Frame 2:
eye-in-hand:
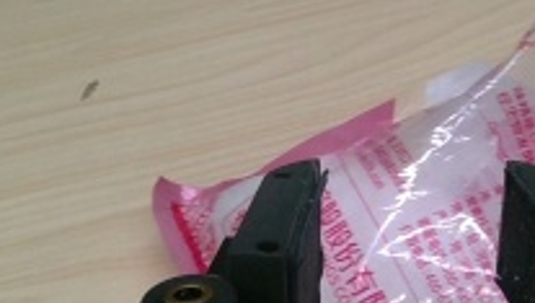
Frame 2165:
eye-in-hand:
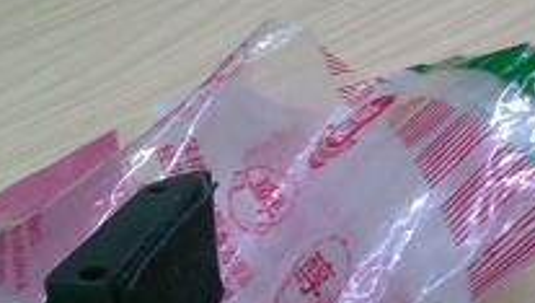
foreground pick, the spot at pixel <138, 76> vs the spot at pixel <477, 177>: spot at pixel <477, 177>
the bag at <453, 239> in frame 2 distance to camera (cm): 15
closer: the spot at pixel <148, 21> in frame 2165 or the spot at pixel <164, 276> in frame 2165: spot at pixel <164, 276> in frame 2165
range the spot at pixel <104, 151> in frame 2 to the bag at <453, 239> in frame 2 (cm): 18
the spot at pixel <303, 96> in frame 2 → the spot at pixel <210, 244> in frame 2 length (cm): 11
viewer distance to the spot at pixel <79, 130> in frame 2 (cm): 29
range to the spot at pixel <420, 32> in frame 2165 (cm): 25
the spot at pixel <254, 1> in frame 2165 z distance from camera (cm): 30
